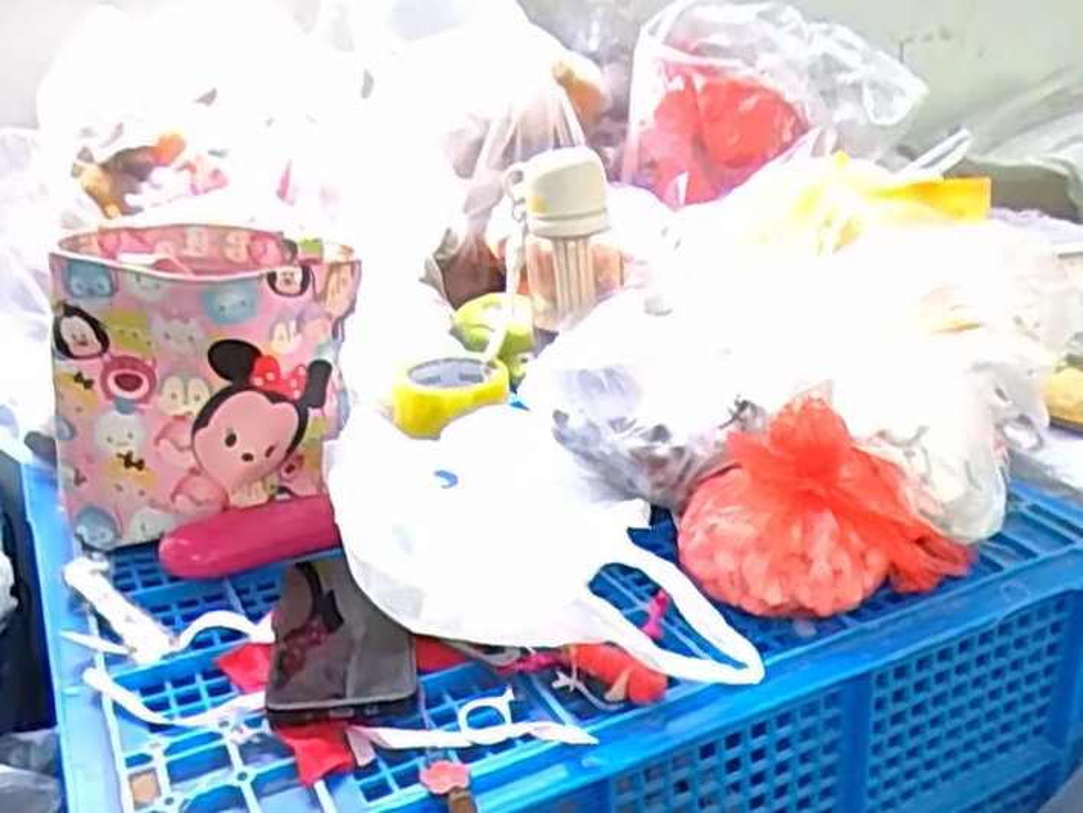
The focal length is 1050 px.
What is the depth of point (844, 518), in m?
0.587
